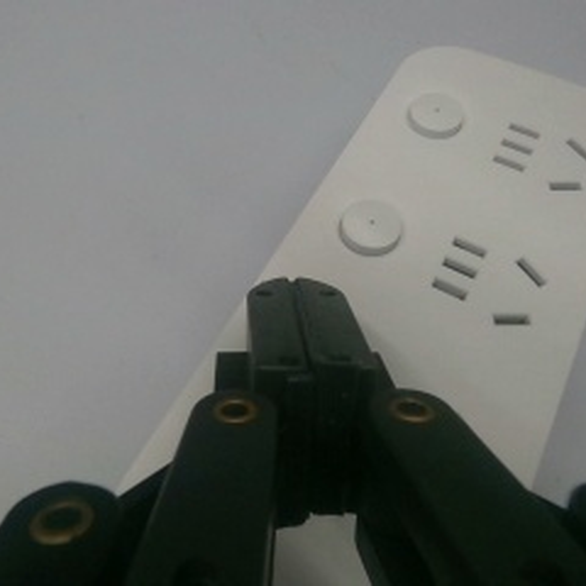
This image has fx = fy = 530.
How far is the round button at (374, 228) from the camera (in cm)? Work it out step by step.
Physical span ≈ 1.4 cm
Opposite edges: (340, 228), (401, 228)
Span in pixels = 401 − 340 = 61 px
Depth = focal length × physical span / span in pixels = 530 × 1.4 / 61 = 12.2 cm
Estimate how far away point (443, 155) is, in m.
0.136
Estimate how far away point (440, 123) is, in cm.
13.8
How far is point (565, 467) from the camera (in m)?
0.129
